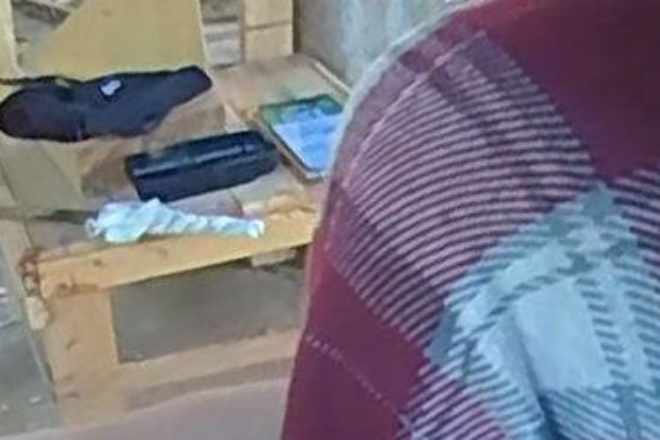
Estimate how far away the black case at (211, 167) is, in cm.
90.4
